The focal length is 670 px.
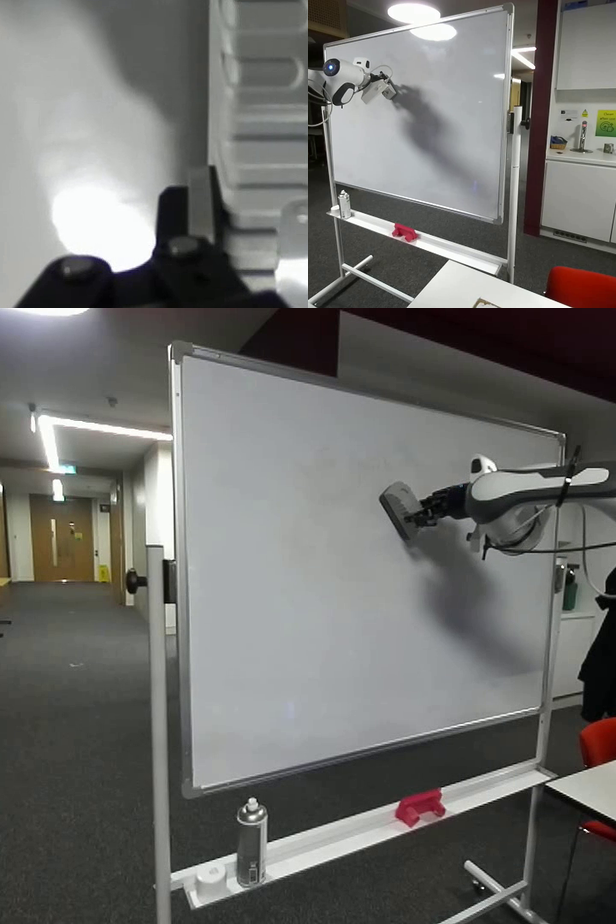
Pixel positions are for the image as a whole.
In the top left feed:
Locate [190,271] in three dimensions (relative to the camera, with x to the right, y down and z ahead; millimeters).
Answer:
(6, 20, 116)

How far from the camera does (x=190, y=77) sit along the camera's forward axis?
0.189 metres

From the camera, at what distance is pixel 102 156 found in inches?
7.85

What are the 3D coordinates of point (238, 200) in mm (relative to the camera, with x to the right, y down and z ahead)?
(18, 10, 142)

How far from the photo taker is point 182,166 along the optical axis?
204 millimetres

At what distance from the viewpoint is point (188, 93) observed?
192 millimetres

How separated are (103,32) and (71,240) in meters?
0.070

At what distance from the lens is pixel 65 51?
7.13 inches

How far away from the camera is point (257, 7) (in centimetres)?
13.1

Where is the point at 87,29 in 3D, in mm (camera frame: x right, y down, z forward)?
(-18, -33, 179)

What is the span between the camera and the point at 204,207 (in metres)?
0.144

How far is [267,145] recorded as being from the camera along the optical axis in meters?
0.138

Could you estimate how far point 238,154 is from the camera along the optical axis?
0.139 metres
